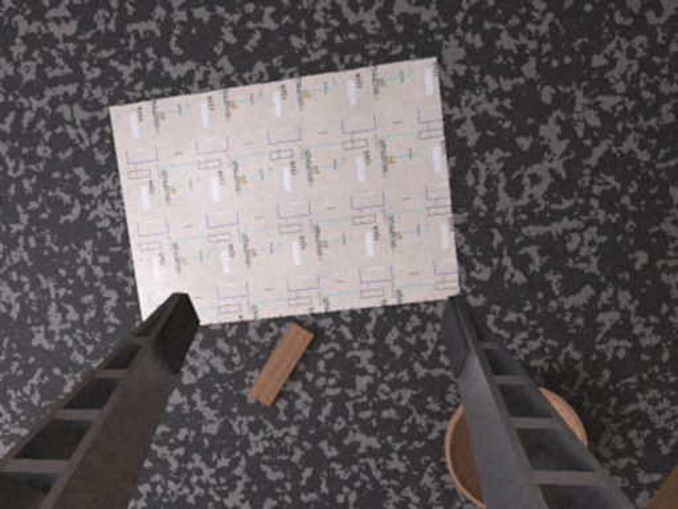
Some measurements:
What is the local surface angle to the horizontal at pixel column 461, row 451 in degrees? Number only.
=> 41
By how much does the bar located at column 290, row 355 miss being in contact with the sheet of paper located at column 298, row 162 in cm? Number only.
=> 0.4
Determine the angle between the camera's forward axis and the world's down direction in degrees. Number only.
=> 5
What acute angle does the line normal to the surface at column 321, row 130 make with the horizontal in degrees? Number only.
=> 90
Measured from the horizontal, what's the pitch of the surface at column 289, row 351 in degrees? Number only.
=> 0
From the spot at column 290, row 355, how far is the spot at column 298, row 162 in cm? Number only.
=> 17.5
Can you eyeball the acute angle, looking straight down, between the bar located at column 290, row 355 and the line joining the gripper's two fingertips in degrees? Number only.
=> 59
